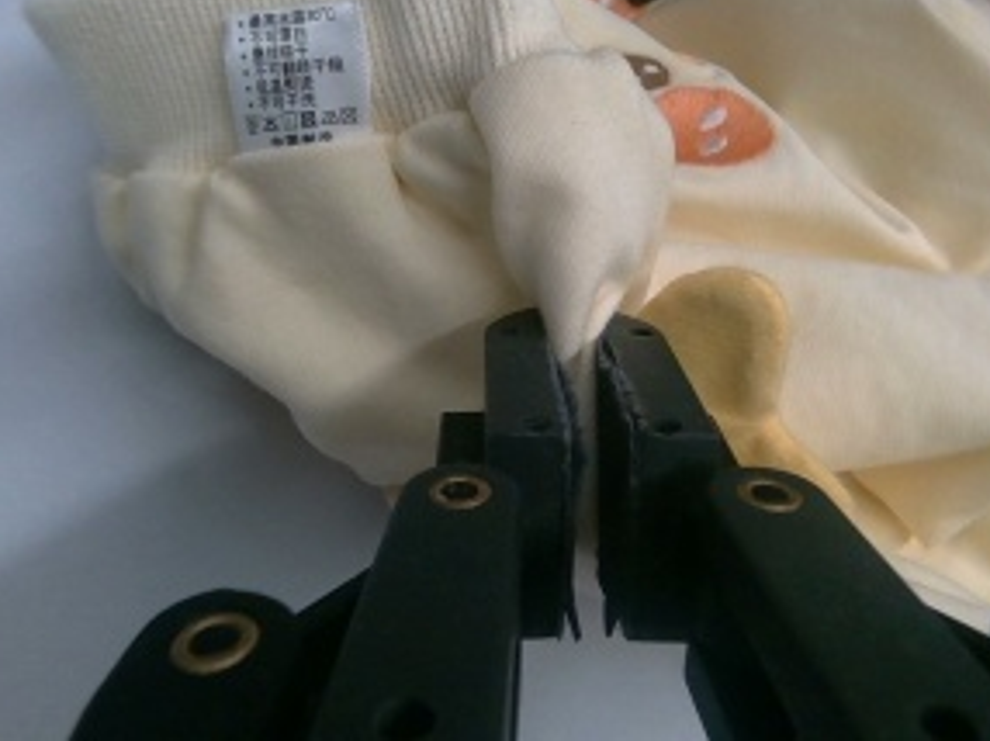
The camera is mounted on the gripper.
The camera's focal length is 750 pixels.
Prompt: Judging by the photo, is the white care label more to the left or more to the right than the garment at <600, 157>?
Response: left

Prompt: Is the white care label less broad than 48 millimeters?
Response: yes

